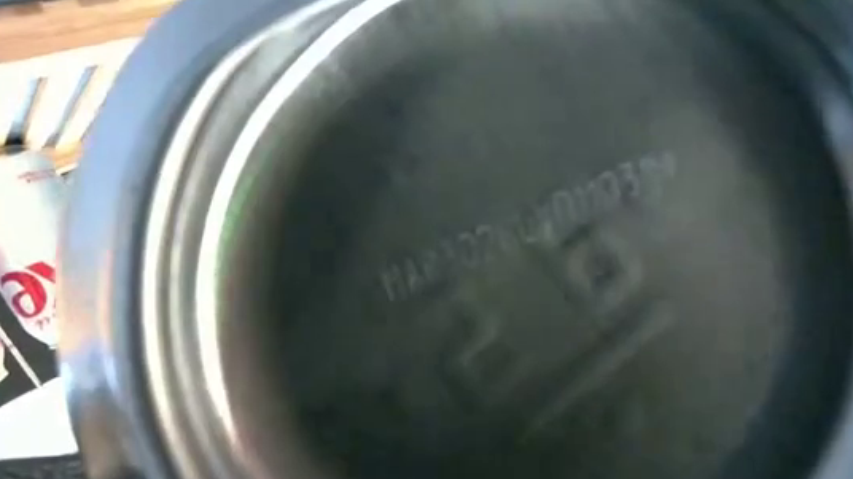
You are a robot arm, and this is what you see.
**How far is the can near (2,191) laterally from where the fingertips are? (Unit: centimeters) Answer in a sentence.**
For the fingers to line up with the can near (2,191), the hand should shift 29.2 centimeters to the left.

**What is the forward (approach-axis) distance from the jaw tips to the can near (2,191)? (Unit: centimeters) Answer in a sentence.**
Along the gripper's pointing direction, the can near (2,191) lies ahead of the fingertips by 27.6 centimeters.

